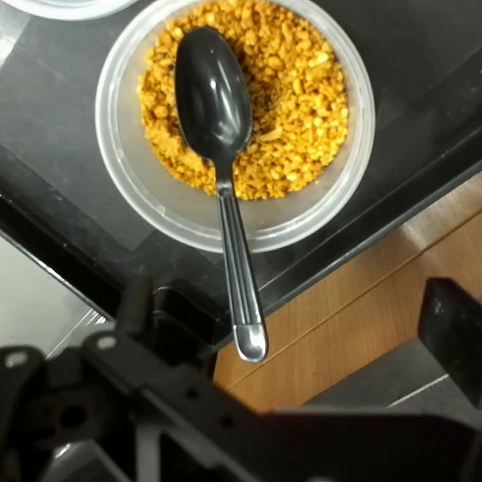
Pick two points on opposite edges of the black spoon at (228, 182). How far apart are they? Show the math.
Real size ≈ 15.2 cm
Edges: (197, 29), (265, 356)
Size in pixels = √((265 - 197)² + (356 - 29)²) = 334 px
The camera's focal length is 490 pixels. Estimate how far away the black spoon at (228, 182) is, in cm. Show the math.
Depth = focal length · real size / size in pixels = 490 · 15.2 / 334 = 22.3 cm
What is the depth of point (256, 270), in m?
0.292
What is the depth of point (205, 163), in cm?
25.3
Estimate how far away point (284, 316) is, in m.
0.517
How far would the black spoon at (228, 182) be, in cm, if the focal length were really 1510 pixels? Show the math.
Depth = focal length · real size / size in pixels = 1510 · 15.2 / 334 = 68.7 cm
